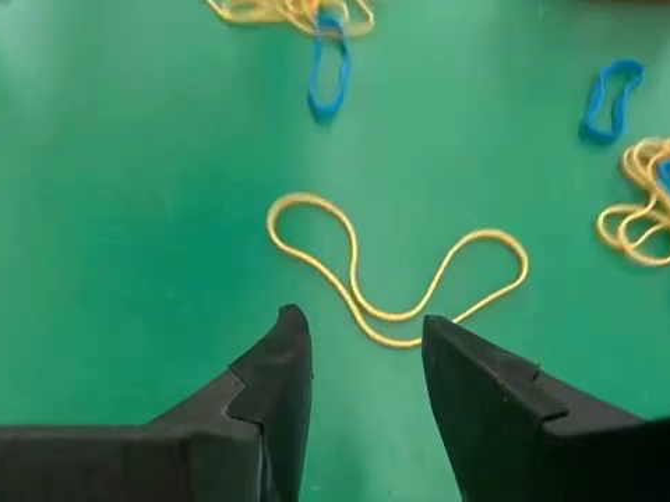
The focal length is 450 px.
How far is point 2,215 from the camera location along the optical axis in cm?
20.1

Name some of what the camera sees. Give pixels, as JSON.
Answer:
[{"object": "lone yellow band", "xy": [432, 292]}]

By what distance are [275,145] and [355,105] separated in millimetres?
54

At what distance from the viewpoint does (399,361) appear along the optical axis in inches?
7.03

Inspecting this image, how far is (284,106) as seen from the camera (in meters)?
0.251

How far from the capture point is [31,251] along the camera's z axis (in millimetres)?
193

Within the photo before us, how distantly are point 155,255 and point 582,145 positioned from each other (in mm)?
230

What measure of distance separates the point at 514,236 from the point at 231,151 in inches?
5.73

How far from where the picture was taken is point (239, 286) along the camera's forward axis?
7.52 inches

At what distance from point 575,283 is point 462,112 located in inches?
4.50

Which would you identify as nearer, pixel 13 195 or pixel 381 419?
pixel 381 419

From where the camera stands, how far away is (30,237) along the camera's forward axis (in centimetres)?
19.6

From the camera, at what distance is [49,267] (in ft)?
0.621

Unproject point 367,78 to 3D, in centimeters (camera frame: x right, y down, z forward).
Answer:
(1.9, -10.2, 26.8)

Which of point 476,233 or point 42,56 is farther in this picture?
point 42,56

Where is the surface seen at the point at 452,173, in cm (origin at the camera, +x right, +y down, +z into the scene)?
(6.0, -4.0, 23.3)

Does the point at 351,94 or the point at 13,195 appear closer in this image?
the point at 13,195

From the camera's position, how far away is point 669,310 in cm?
20.0
